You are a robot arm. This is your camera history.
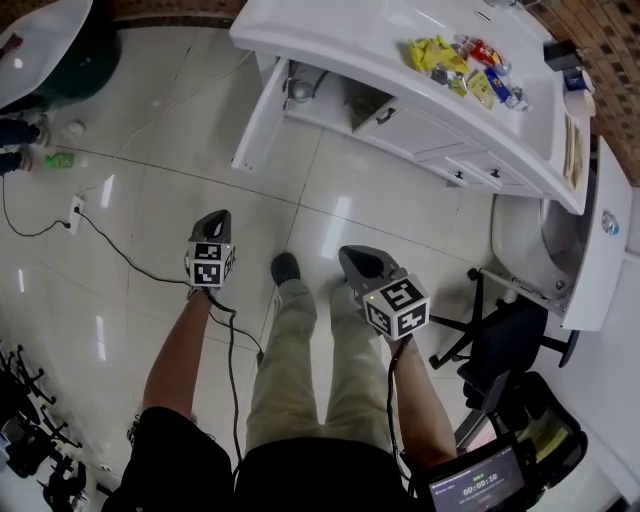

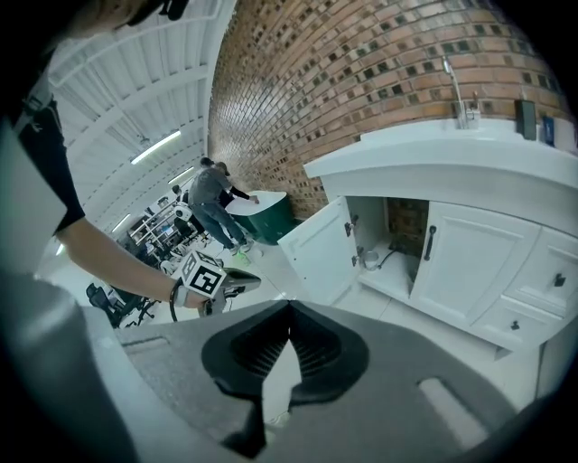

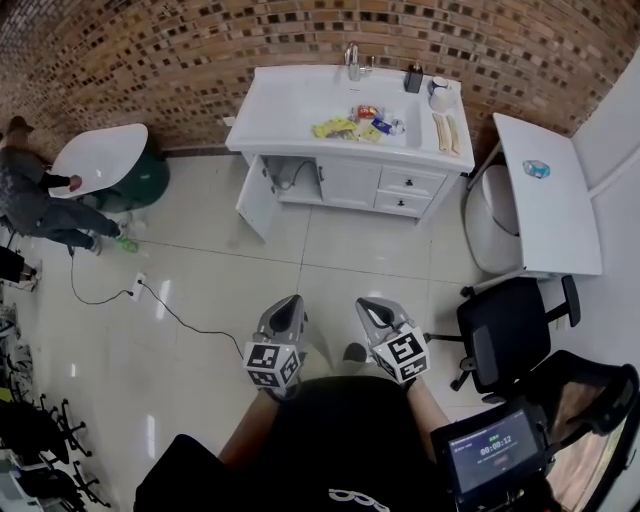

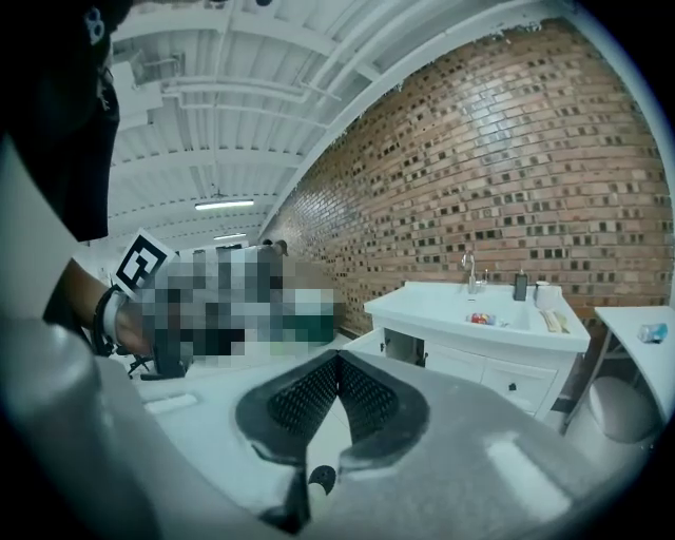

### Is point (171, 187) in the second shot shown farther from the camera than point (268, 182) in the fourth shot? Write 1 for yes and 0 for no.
1

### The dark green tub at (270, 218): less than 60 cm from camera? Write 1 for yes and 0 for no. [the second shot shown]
0

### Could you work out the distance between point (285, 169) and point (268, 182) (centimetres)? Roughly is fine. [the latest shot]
63 cm

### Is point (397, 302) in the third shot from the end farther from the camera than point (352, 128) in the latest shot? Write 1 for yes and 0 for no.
0

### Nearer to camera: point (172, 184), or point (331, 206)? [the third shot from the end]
point (331, 206)

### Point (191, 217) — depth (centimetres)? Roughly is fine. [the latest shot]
365 cm

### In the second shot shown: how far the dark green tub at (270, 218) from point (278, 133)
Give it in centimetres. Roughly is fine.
87 cm

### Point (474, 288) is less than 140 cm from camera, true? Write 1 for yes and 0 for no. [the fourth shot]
1

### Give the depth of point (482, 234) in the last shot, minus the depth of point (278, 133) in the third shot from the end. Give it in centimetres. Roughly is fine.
-38 cm

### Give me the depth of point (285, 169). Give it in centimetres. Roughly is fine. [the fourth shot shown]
277 cm

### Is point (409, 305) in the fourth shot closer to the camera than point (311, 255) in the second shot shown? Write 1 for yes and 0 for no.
0

